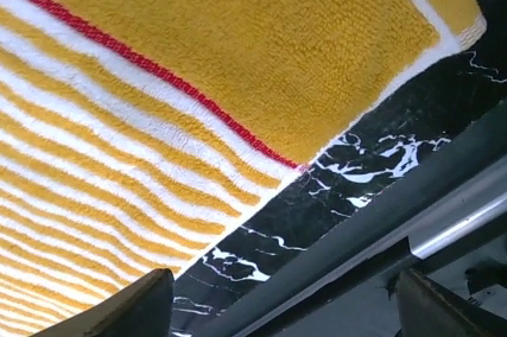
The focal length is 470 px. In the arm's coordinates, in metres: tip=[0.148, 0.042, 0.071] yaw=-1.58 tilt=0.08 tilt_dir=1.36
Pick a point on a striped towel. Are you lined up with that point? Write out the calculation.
Striped towel: at (116, 90)
Where the gripper would land: (296, 160)
Gap right in the image ≈ -0.064 m
Gap up in the image ≈ 0.030 m
Image right, in the arm's axes = (cos(yaw), sin(yaw)) = (cos(-1.58), sin(-1.58)) = (-0.009, -1.000)
Image up, in the arm's axes = (-sin(yaw), cos(yaw)) = (1.000, -0.009)
Move = gap right × image right + gap up × image up = -0.064 × (-0.009, -1.000) + 0.030 × (1.000, -0.009) = (0.031, 0.064) m
Goal = tip + move = (0.148, 0.042) + (0.031, 0.064) = (0.179, 0.106) m
Length of the move = √(0.031² + 0.064²) = 0.071 m
Lined up (within 0.02 m)? 0.071 ≥ 0.02, so no
